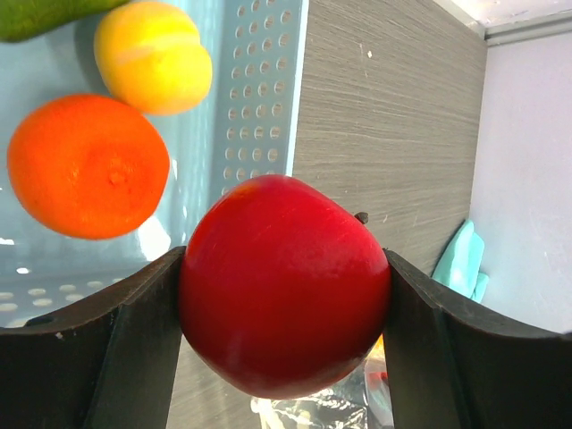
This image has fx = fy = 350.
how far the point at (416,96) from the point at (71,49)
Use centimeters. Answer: 43.4
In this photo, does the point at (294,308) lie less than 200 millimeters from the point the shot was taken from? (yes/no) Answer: Yes
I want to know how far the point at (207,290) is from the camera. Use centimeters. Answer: 10.9
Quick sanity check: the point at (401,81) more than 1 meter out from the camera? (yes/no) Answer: No
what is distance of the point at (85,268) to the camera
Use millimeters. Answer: 226
